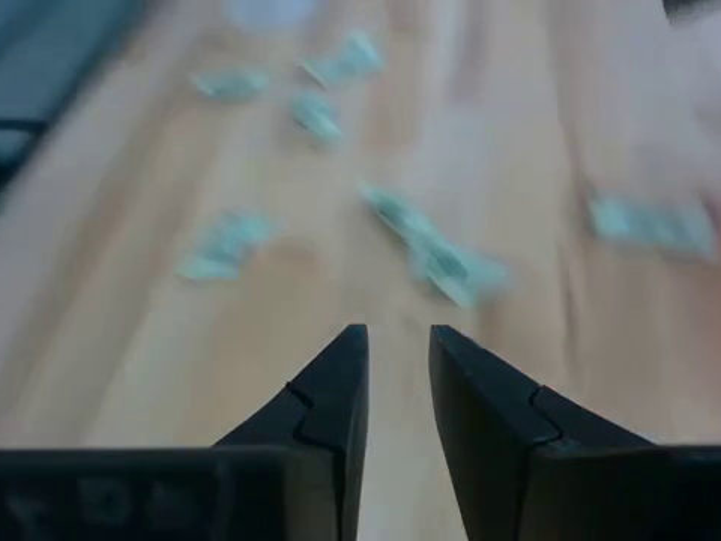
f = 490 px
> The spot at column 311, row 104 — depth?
Roughly 0.358 m.
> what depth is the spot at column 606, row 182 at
Roughly 0.292 m.
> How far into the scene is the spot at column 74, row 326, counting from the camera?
Roughly 0.268 m.
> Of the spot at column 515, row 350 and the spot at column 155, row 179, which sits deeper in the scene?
The spot at column 155, row 179.
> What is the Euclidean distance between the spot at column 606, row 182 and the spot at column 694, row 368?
Roughly 0.120 m.
